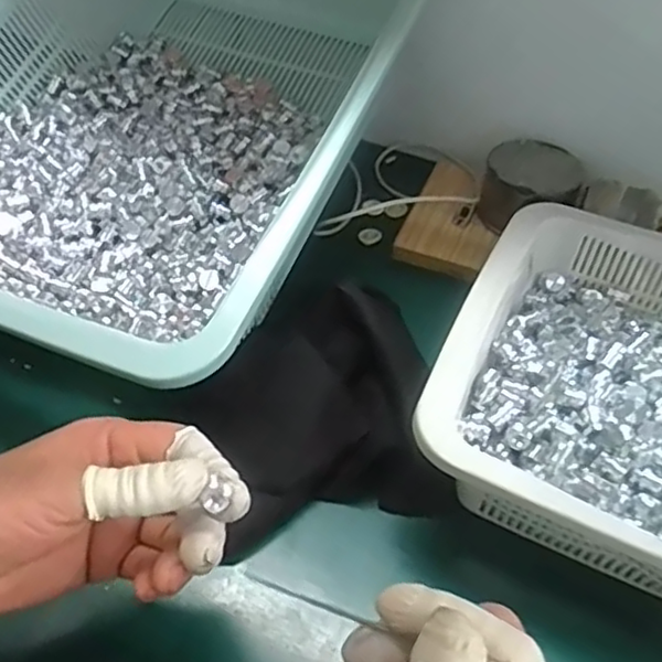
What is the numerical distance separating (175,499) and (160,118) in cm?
38.9

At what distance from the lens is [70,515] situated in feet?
0.936

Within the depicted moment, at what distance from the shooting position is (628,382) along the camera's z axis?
0.421 m

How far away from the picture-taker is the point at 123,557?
33.3cm

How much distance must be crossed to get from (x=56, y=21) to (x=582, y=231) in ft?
1.463

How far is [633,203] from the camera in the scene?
0.539m

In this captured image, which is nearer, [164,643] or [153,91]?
[164,643]

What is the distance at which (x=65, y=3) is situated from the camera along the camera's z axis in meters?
0.579

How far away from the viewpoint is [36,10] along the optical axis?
0.561 meters

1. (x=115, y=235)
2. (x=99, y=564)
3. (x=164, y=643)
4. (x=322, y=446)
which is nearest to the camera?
(x=99, y=564)

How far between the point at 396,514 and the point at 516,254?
0.186 metres

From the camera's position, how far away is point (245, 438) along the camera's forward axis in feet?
1.486

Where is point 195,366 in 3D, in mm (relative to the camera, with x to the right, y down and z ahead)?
(-72, 19, 377)

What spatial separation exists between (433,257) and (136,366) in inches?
10.62

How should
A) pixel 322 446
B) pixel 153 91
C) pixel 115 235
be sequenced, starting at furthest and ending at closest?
pixel 153 91, pixel 115 235, pixel 322 446

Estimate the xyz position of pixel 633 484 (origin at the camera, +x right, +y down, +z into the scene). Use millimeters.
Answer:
(159, 81, 372)

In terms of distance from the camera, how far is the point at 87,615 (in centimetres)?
37.4

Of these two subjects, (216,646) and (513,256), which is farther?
(513,256)

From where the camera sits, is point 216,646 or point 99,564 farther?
point 216,646

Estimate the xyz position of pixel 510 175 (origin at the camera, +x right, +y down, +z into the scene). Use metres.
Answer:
(0.141, -0.122, 0.556)

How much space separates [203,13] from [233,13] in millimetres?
28

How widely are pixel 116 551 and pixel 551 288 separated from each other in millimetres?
337

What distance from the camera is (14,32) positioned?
1.805 feet
